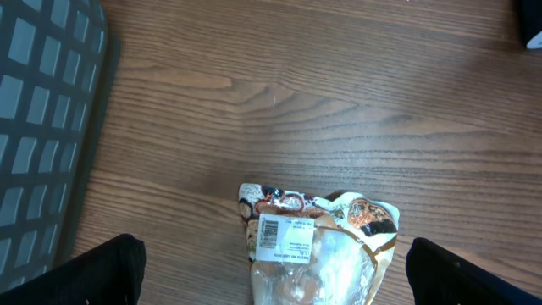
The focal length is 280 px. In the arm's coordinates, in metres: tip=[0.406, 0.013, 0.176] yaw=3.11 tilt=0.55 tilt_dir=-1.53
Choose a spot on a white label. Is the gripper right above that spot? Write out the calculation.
White label: pixel (284, 232)
Where the gripper would land: (278, 206)
Error right in the image ≈ 0.006 m
Error up in the image ≈ -0.022 m
Image right, in the arm's axes = (cos(yaw), sin(yaw)) = (cos(3.11), sin(3.11)) = (-1.000, 0.032)
Image up, in the arm's axes = (-sin(yaw), cos(yaw)) = (-0.032, -1.000)
Move = error right * image right + error up * image up = 0.006 * (-1.000, 0.032) + (-0.022) * (-0.032, -1.000) = (-0.005, 0.022) m
New position = tip + move = (0.406, 0.013) + (-0.005, 0.022) = (0.401, 0.035) m
Length of the move = sqrt((-0.005)^2 + 0.022^2) = 0.023 m
Lined up (within 0.02 m)? 0.023 >= 0.02, so no
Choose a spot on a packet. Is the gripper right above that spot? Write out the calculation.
Packet: pixel (320, 241)
Where the gripper would land: (278, 206)
Error right in the image ≈ 0.038 m
Error up in the image ≈ -0.030 m
Image right, in the arm's axes = (cos(yaw), sin(yaw)) = (cos(3.11), sin(3.11)) = (-1.000, 0.032)
Image up, in the arm's axes = (-sin(yaw), cos(yaw)) = (-0.032, -1.000)
Move = error right * image right + error up * image up = 0.038 * (-1.000, 0.032) + (-0.030) * (-0.032, -1.000) = (-0.037, 0.031) m
New position = tip + move = (0.406, 0.013) + (-0.037, 0.031) = (0.369, 0.044) m
Length of the move = sqrt((-0.037)^2 + 0.031^2) = 0.048 m
Lined up (within 0.02 m)? 0.048 >= 0.02, so no
